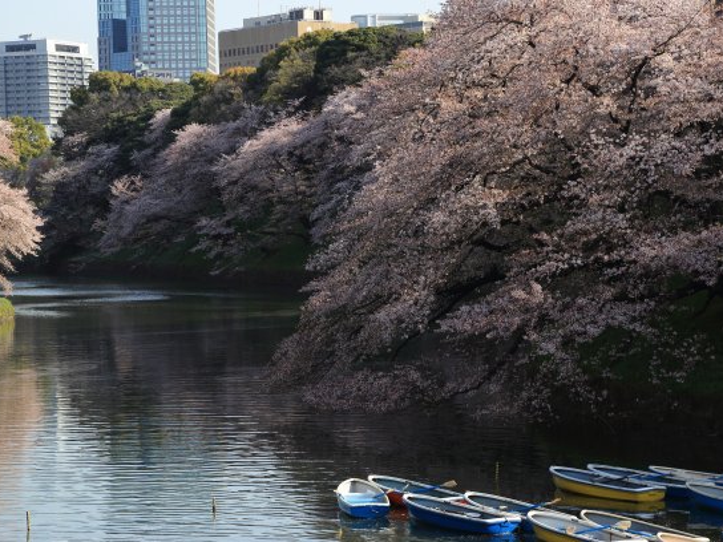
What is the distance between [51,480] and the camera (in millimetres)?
29075

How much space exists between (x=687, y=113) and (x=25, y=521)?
60.1 feet

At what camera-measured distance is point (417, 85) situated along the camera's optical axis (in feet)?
153

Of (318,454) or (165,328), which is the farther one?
(165,328)

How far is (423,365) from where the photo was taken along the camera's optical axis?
38786 mm

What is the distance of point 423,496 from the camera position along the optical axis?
25.8m

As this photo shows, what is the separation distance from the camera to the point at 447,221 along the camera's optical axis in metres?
33.8

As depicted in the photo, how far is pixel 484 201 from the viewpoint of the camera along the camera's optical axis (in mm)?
33540

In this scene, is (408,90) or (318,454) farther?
(408,90)

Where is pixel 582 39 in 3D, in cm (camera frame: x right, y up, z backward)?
(562, 589, -3489)

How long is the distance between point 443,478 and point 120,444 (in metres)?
8.77

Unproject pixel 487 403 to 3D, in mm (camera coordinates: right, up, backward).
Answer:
(3272, -3446, -35760)

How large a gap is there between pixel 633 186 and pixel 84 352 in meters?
27.3

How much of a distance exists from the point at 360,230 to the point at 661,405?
35.7ft

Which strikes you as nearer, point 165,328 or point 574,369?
point 574,369

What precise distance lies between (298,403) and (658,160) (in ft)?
41.0

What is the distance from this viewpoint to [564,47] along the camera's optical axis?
34984mm

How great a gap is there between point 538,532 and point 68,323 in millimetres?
46245

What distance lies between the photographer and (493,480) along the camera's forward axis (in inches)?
1121

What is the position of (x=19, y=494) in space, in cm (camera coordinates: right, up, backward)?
(-694, -454, -2779)

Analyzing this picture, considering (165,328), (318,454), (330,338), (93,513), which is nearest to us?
(93,513)

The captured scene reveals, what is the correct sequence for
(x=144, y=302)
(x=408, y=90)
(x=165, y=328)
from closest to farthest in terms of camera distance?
1. (x=408, y=90)
2. (x=165, y=328)
3. (x=144, y=302)

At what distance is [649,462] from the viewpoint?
96.2 ft
